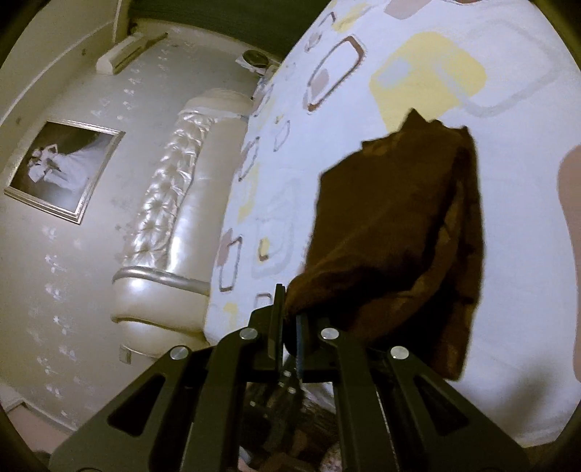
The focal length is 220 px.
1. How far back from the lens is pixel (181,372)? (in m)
0.055 metres
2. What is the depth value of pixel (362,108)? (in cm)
32.3 centimetres
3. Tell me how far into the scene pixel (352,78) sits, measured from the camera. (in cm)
37.4 centimetres
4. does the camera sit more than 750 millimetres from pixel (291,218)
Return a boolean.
False
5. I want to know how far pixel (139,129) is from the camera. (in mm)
1358 millimetres
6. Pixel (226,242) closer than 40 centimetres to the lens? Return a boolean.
False
